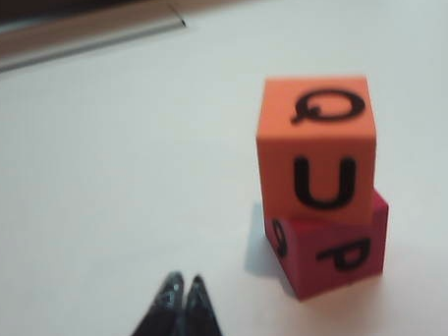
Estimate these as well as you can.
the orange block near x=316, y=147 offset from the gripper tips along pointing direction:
0.101 m.
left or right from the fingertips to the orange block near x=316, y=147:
Right.
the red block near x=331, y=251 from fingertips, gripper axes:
0.061 m right, 0.093 m down and 0.102 m forward.
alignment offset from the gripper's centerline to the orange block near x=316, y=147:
0.047 m right and 0.030 m down.
